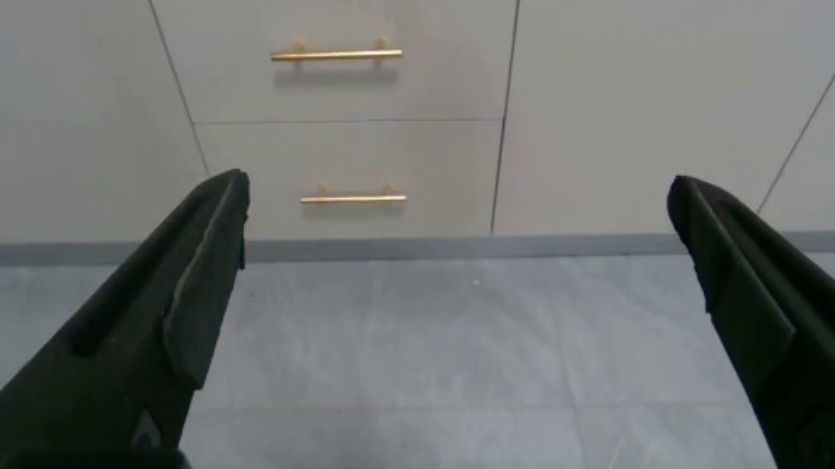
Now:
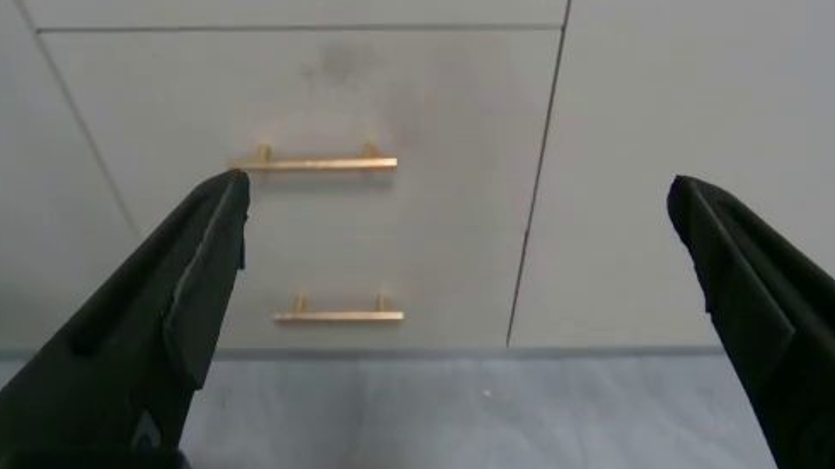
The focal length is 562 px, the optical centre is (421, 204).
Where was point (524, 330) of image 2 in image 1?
[505, 217]
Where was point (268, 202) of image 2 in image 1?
[298, 93]
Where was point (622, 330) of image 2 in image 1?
[587, 222]
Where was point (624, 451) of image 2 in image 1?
[588, 314]
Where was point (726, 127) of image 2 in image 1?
[653, 26]
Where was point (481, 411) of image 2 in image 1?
[470, 289]
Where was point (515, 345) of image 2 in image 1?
[498, 232]
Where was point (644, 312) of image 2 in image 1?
[604, 204]
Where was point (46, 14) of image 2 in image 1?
out of view
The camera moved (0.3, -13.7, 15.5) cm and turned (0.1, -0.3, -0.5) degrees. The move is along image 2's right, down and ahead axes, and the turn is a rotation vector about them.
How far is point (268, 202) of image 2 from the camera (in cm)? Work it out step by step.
Same point in image 1: (298, 93)
Lens distortion: small
Corrected for the turn = (298, 93) rotated by (-0.1, 0.3, 0.5) degrees = (302, 93)
Shift in y = 93 - 202 = -109 px
Pixels from centre = 93 - 204 = -111 px
Depth = (focal length * move down - pixels from centre * move ahead) / shift = (562 * (-13.7) - (-111) * 15.5) / (-109) = (-7699.4 - (-1720.5)) / (-109) = -5978.9 / (-109) = 54.9 cm
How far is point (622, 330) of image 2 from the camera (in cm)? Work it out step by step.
Same point in image 1: (587, 222)
Lens distortion: small
Corrected for the turn = (587, 222) rotated by (-0.1, 0.3, 0.5) degrees = (590, 224)
Shift in y = 224 - 330 = -106 px
Pixels from centre = 224 - 204 = 20 px
Depth = (focal length * move down - pixels from centre * move ahead) / shift = (562 * (-13.7) - 20 * 15.5) / (-106) = (-7699.4 - 310) / (-106) = -8009.4 / (-106) = 75.6 cm
